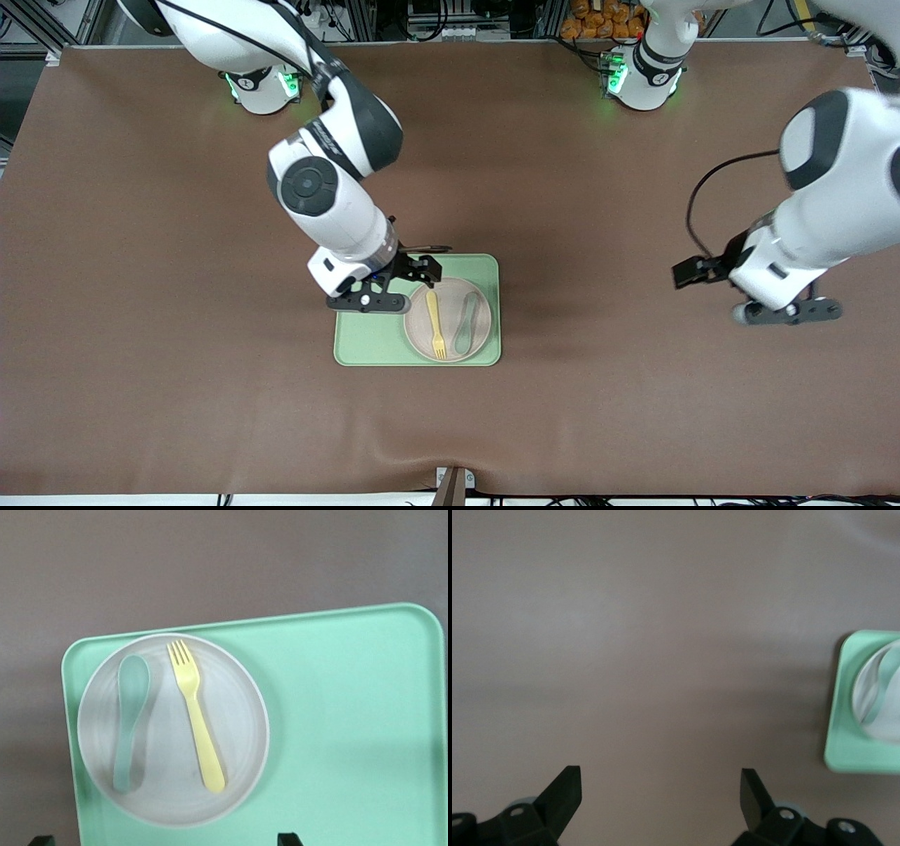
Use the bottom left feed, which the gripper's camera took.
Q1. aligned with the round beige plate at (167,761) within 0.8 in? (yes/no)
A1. No.

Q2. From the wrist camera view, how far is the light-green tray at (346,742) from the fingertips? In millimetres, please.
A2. 266 mm.

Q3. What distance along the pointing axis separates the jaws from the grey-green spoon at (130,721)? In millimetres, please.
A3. 232 mm.

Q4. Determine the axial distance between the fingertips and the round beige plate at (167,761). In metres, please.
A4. 0.243 m.

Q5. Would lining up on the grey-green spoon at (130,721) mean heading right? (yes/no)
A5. No.

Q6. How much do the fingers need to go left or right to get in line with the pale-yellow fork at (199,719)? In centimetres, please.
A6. Right by 2.0 cm.

